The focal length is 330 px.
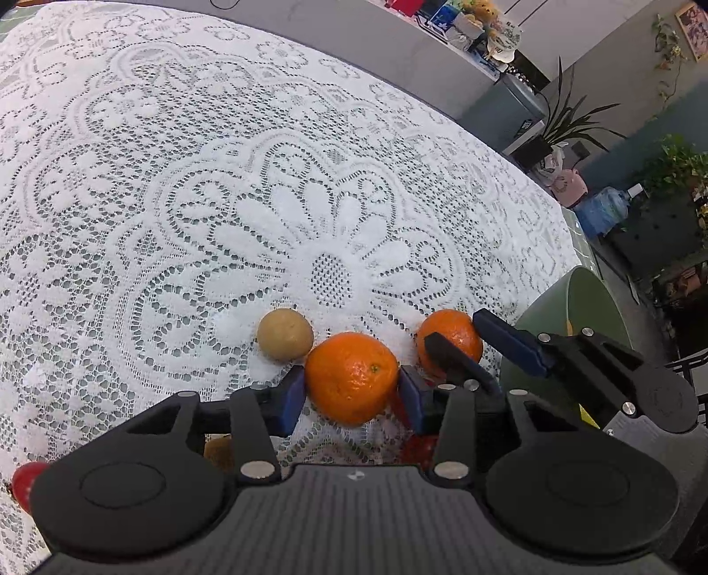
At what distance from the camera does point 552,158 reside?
1.578 metres

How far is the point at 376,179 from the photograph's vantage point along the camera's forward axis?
261mm

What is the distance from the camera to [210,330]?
15.3cm

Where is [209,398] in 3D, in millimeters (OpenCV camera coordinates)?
(-69, 48, 140)

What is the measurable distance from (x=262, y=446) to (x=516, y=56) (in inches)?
76.33

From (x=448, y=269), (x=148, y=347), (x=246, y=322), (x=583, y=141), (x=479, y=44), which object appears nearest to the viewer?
(x=148, y=347)

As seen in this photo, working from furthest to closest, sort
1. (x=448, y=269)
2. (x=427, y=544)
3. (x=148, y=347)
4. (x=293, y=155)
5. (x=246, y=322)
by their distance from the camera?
(x=448, y=269) > (x=293, y=155) > (x=246, y=322) > (x=148, y=347) > (x=427, y=544)

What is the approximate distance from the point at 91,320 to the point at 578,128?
207.9 centimetres

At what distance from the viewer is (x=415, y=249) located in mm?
250

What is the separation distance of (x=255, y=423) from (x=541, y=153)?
1995 mm

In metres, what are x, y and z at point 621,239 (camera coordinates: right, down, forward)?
(2.151, -0.458, 1.991)

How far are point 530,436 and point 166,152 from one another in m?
0.234

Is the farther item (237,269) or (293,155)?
(293,155)

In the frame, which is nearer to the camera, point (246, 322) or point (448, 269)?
point (246, 322)

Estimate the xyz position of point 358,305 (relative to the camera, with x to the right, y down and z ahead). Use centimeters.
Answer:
(0.2, 0.6, 20.3)

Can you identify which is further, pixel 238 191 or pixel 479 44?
pixel 479 44

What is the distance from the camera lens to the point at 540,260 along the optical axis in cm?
36.9

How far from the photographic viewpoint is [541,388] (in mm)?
179

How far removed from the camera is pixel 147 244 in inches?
5.87

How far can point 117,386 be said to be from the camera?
4.68 inches

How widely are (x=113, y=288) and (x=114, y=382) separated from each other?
0.047 m

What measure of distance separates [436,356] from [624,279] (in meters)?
3.127

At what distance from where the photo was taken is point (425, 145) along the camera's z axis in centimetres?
32.8
